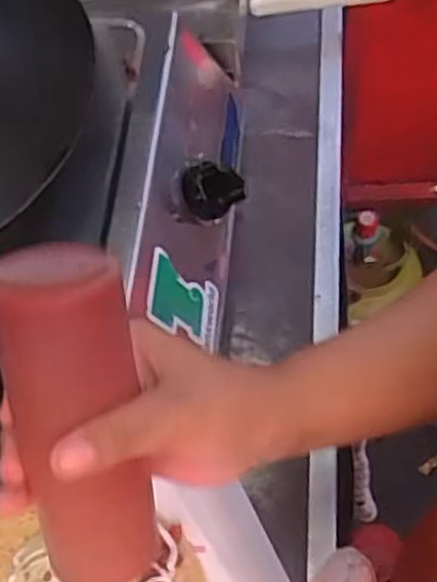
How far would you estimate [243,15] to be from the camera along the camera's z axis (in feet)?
2.482

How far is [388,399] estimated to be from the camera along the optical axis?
16.58 inches

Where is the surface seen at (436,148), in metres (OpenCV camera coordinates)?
(0.422, -0.268, 1.476)

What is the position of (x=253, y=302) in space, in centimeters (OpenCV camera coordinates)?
(2.9, 1.1, 61.2)

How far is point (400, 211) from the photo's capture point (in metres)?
1.605

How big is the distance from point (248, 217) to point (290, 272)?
0.071 metres

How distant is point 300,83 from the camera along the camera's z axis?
2.552 ft

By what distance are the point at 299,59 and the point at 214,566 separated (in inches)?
21.60

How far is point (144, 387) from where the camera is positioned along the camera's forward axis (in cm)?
36.1

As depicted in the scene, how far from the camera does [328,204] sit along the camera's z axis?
0.651 m

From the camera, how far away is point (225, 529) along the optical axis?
1.584 feet

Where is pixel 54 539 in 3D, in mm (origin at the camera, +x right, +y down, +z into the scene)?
(-79, 120, 355)

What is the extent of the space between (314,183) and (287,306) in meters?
0.132

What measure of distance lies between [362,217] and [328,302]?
3.091 feet

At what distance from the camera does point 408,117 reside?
1406 mm

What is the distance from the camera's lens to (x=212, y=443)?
0.370 meters

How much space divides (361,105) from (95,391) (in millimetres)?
1138

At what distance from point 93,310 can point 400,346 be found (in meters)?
0.189
